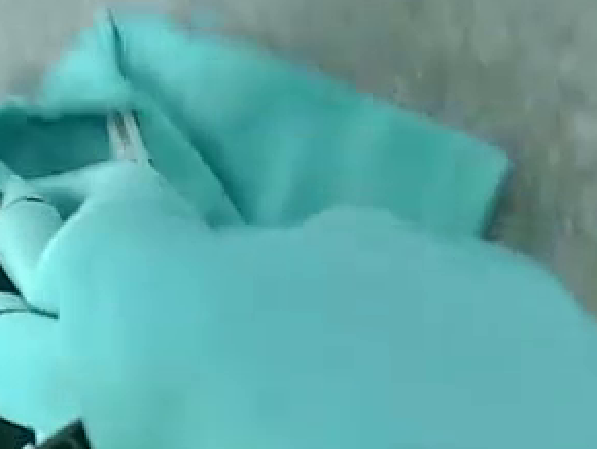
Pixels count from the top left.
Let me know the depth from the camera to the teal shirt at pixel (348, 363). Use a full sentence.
The teal shirt at pixel (348, 363) appears at a camera distance of 0.117 metres.
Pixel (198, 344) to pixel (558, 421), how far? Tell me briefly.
Pixel (198, 344) and pixel (558, 421) sit about 0.049 metres from each other.
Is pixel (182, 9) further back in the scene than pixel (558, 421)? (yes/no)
Yes
